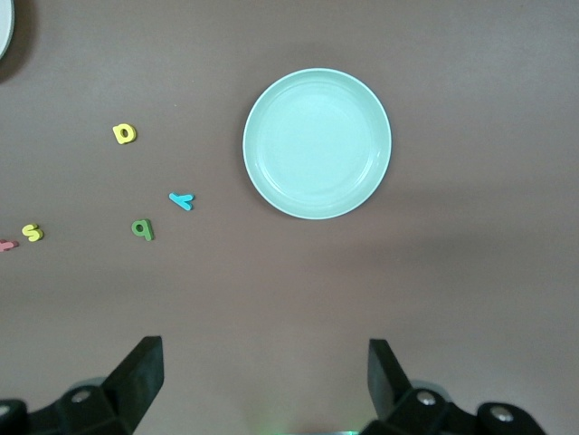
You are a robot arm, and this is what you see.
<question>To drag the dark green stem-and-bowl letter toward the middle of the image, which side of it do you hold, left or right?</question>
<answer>right</answer>
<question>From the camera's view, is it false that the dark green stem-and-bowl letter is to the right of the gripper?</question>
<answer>yes</answer>
